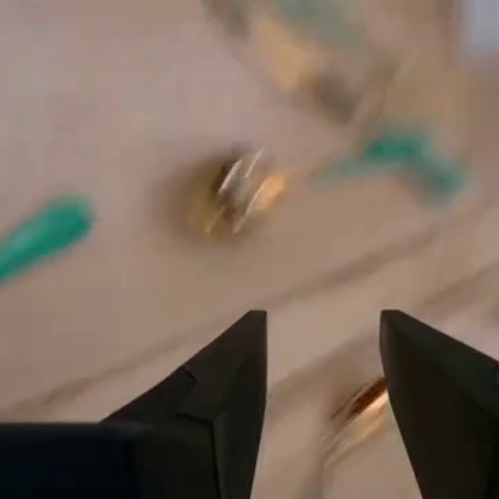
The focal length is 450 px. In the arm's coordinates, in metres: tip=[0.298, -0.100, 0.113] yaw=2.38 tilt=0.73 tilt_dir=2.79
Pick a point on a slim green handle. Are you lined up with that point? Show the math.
Slim green handle: at (46, 234)
Where the gripper would land if lowered vertically: (132, 279)
Gap right in the image: about -0.035 m
Gap up in the image: about 0.021 m
Image right, in the arm's axes = (cos(yaw), sin(yaw)) = (cos(2.38), sin(2.38)) = (-0.724, 0.690)
Image up, in the arm's axes = (-sin(yaw), cos(yaw)) = (-0.690, -0.724)
Move = gap right * image right + gap up * image up = -0.035 * (-0.724, 0.690) + 0.021 * (-0.690, -0.724) = (0.011, -0.039) m
Target = tip + move = (0.298, -0.100) + (0.011, -0.039) = (0.309, -0.139) m
Distance to move = sqrt(0.011^2 + (-0.039)^2) = 0.041 m
Lined up (within 0.02 m)? 0.041 >= 0.02, so no
